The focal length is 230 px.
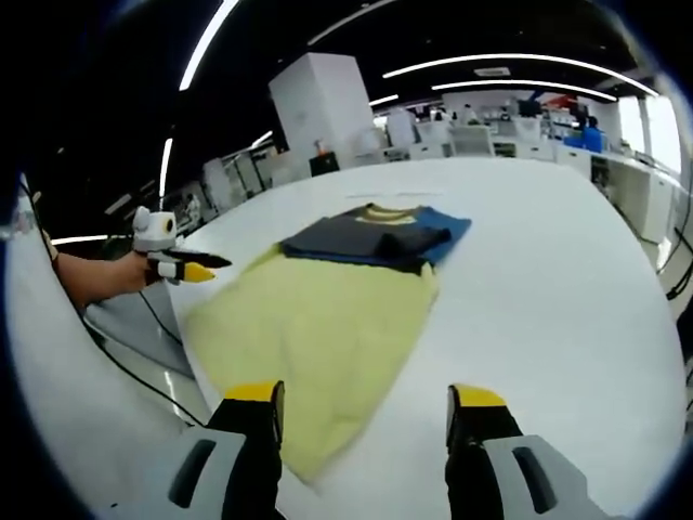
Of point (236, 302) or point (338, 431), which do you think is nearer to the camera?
point (338, 431)

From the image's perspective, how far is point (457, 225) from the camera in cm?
31.3

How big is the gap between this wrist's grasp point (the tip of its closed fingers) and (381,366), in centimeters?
3.9

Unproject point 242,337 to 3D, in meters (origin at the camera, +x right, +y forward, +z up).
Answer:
(-0.137, 0.241, -0.071)

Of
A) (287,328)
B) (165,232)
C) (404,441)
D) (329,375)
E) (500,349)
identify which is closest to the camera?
(404,441)

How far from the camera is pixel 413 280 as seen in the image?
24.4 cm

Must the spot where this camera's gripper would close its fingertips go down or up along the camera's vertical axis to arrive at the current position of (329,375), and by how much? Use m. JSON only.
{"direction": "down", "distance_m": 0.022}

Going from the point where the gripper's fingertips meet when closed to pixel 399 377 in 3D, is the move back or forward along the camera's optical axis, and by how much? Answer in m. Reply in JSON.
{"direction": "forward", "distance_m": 0.025}

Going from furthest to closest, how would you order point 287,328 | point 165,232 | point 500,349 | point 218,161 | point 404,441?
point 218,161 > point 165,232 > point 287,328 > point 500,349 > point 404,441

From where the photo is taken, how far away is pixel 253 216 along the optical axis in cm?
91.1

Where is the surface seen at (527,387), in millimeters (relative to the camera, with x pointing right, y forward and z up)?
(113, 110, -73)

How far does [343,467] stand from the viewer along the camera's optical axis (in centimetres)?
10.4

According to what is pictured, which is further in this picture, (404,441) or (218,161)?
(218,161)

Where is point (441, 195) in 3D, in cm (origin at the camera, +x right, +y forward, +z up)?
(18.4, 46.4, 18.2)

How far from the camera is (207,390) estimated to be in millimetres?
178

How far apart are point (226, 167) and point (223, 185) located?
477 millimetres

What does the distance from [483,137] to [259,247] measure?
2155mm

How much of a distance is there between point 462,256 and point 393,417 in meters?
0.20

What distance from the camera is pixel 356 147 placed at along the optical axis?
2.81 m

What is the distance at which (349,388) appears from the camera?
15.5cm

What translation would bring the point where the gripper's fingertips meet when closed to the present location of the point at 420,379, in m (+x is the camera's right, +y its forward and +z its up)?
(0.032, 0.018, -0.016)

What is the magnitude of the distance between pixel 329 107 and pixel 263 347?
3138mm

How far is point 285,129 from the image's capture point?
2.88m

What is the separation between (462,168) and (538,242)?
0.56m

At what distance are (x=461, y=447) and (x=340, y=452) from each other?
90mm

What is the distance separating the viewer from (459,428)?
64 millimetres

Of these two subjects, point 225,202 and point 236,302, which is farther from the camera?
point 225,202
